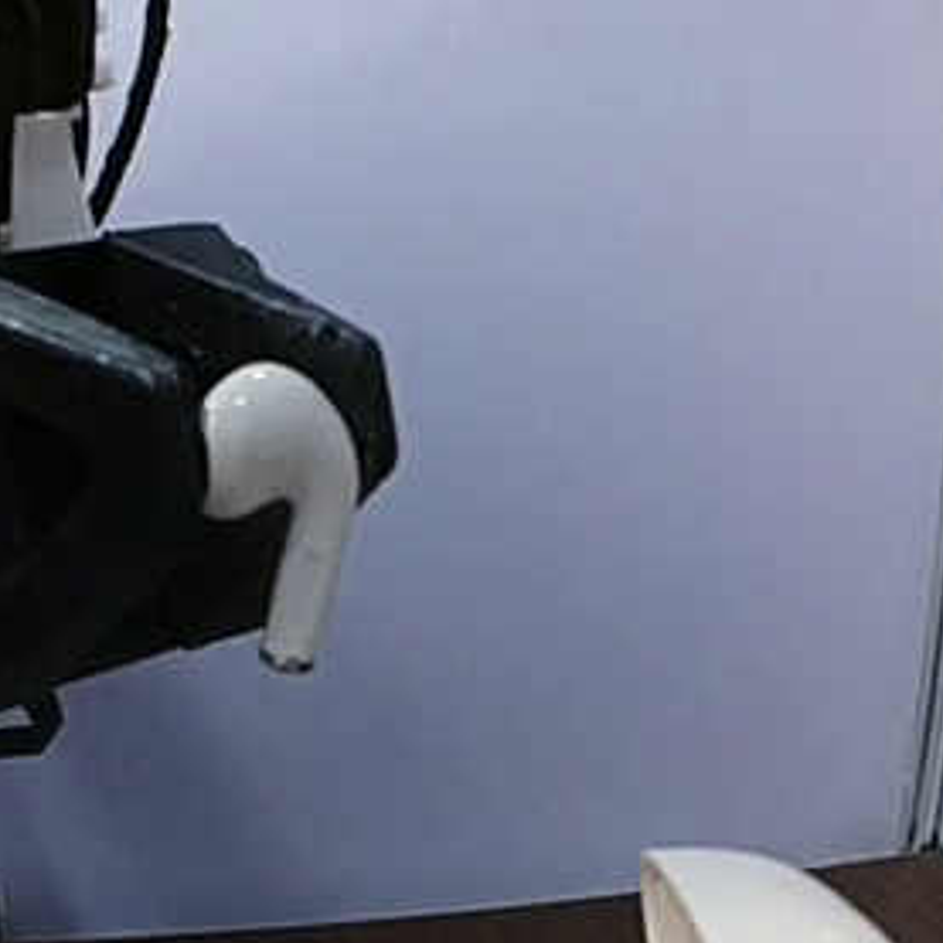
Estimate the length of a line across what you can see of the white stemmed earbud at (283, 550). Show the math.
True size: about 3.3 cm
Edge pixels: (276, 364), (289, 671)
Apparent size = sqrt((289 - 276)^2 + (671 - 364)^2) = 307 px
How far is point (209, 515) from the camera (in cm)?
11.1
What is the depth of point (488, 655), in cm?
76.7
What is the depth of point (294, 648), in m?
0.124
